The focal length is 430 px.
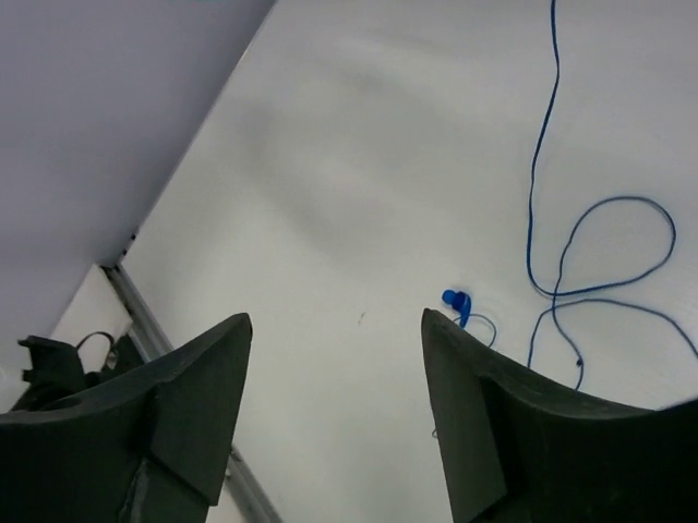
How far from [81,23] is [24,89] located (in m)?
0.114

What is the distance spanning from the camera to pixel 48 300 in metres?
0.709

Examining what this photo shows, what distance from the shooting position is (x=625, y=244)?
11.23 inches

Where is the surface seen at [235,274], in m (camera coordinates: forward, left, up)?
(0.504, 0.136, -0.011)

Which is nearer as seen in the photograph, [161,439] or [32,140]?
[161,439]

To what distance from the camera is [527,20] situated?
14.82 inches

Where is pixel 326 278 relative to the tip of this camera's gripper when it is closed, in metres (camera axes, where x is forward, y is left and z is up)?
(0.275, 0.019, 0.006)

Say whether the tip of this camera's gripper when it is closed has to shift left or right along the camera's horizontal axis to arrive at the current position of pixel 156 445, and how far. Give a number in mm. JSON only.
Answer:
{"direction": "left", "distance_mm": 30}

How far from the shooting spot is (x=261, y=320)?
0.458m

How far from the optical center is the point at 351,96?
0.476 m

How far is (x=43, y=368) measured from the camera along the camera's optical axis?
42.9cm

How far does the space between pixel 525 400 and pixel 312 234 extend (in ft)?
1.275

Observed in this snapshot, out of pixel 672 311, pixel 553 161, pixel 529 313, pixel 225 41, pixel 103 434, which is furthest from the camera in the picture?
pixel 225 41

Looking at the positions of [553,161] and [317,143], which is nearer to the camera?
[553,161]

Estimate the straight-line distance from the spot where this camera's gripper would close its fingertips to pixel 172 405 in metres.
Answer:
0.071

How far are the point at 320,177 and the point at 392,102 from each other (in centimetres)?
10.7

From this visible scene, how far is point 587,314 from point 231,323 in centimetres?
25.0

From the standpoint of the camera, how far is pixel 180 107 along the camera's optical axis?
2.241ft

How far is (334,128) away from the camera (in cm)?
47.8

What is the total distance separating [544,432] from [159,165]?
76.0 cm

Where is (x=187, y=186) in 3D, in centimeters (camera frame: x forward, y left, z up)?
(61.8, 23.6, 11.2)

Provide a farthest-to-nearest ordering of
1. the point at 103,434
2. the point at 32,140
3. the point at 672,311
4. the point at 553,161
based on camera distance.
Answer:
the point at 32,140
the point at 553,161
the point at 672,311
the point at 103,434

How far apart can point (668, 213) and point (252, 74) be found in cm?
53.1

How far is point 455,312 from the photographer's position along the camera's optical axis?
33.9cm

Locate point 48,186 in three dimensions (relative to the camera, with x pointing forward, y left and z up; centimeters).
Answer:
(62.6, 44.5, 11.5)

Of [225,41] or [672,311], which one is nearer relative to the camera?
[672,311]

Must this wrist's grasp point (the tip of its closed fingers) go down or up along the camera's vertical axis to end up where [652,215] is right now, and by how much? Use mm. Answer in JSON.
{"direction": "up", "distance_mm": 52}
